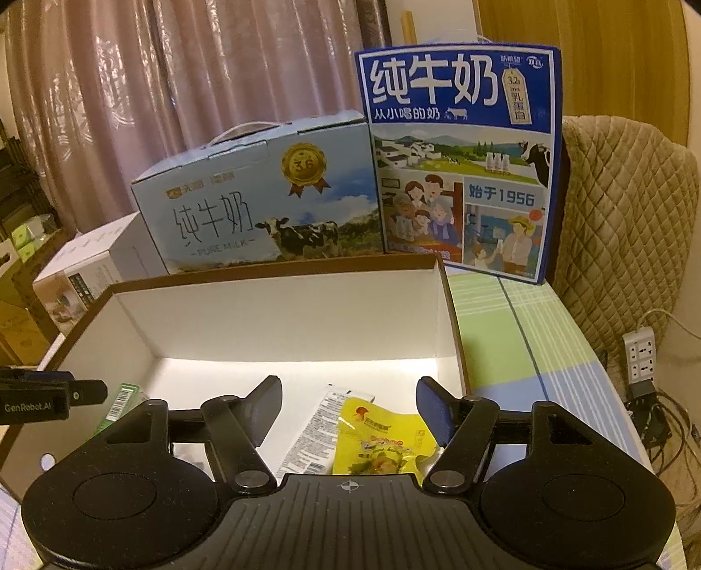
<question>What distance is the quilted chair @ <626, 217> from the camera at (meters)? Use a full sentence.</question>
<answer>The distance between the lens and the quilted chair @ <626, 217> is 0.395 m.</answer>
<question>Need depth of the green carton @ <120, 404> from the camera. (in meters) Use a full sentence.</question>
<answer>The green carton @ <120, 404> sits 0.236 m from the camera.</answer>
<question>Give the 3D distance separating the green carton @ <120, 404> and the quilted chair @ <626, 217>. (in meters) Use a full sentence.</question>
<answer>The 3D distance between the green carton @ <120, 404> and the quilted chair @ <626, 217> comes to 0.713 m.</answer>
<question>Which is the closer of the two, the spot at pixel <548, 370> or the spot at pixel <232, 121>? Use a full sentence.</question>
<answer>In the depth comparison of the spot at pixel <548, 370> and the spot at pixel <232, 121>, the closer one is the spot at pixel <548, 370>.</answer>
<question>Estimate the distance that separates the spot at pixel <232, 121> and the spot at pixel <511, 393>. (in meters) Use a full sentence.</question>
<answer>The 3D distance between the spot at pixel <232, 121> and the spot at pixel <511, 393> comes to 1.251 m.</answer>
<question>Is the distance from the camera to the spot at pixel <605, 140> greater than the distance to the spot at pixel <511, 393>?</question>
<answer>Yes</answer>
